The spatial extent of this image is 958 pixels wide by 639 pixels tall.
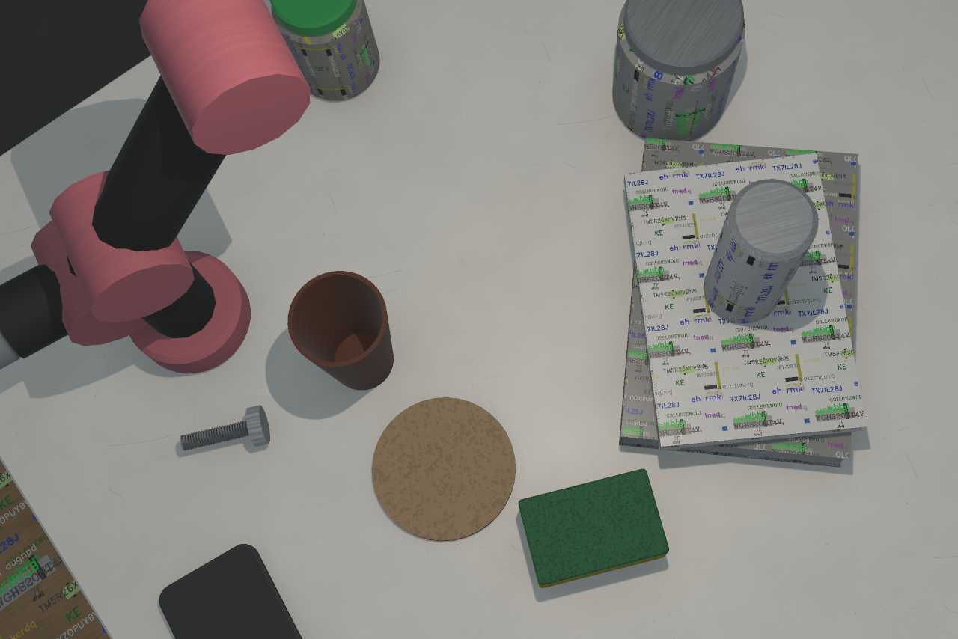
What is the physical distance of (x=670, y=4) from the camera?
0.814 m

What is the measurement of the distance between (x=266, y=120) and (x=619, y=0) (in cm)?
42.3

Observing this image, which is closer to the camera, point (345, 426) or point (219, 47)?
point (219, 47)

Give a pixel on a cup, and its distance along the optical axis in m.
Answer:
(343, 328), 0.867 m

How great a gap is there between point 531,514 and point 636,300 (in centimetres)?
17.0

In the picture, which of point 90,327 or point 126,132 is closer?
point 90,327

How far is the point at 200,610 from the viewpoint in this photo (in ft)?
2.710

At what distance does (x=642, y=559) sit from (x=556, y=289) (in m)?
0.211

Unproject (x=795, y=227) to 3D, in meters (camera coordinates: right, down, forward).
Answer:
(0.187, -0.055, 0.699)

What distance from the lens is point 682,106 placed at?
0.849 metres

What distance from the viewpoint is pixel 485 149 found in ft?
3.031

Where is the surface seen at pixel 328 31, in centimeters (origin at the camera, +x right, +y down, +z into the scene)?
(-10.7, -20.6, 84.8)

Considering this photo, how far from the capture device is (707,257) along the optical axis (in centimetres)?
83.8

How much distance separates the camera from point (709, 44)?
31.60 inches

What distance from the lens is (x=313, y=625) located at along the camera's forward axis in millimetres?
826

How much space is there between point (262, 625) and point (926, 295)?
1.742 feet

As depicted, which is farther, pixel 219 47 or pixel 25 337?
pixel 25 337

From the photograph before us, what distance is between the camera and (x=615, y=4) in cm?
95.4

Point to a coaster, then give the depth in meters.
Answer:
[444, 469], 0.848 meters
